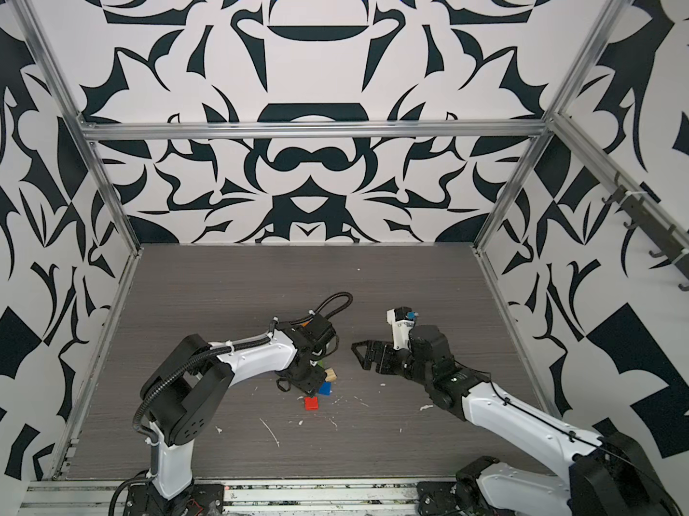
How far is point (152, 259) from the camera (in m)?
1.254
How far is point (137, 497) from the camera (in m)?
0.754
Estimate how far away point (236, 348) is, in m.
0.560
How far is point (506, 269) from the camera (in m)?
1.147
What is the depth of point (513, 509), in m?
0.591
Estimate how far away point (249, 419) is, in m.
0.878
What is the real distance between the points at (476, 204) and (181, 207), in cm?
93.9
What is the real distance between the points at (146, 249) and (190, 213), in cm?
21.6
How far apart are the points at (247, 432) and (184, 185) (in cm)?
72.8
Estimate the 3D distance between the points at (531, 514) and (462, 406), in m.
0.174
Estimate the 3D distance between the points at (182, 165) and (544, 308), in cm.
106.9
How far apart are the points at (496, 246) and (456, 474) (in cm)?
81.4
